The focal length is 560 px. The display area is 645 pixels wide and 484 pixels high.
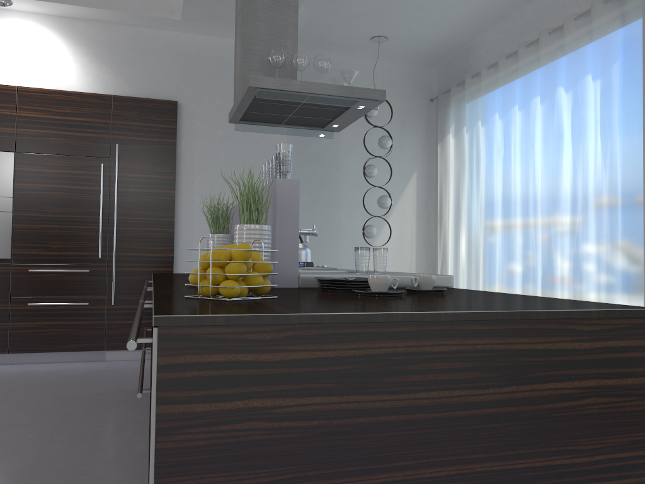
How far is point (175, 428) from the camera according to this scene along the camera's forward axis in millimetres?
1099

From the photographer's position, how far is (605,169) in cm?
442

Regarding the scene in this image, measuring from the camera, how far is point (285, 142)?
580 cm

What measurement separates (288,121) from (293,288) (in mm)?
2432

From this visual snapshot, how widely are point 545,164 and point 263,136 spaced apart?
8.99 ft

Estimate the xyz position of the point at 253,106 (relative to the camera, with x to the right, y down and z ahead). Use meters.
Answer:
(-0.48, -0.95, 3.93)

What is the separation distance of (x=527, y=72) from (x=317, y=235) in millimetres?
3510

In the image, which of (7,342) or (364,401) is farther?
(7,342)

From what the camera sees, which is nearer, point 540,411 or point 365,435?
point 365,435

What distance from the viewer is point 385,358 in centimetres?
123

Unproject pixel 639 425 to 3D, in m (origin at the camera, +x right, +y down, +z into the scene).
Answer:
(0.81, 0.47, 1.43)

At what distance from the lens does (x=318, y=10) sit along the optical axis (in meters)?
5.66

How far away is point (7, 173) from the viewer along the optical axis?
499 centimetres

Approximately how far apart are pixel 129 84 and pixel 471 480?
5.08m

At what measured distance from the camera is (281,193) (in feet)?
7.51

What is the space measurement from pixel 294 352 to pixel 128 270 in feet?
14.6

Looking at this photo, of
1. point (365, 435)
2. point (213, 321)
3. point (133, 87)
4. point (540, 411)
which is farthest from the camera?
point (133, 87)

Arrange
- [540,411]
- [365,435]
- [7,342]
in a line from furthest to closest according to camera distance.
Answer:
1. [7,342]
2. [540,411]
3. [365,435]

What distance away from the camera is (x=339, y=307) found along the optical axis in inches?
52.6

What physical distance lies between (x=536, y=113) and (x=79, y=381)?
4651 mm

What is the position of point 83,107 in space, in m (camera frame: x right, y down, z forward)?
(-2.22, -1.25, 5.19)

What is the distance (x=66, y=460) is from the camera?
8.71ft

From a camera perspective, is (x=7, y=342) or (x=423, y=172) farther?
(x=423, y=172)
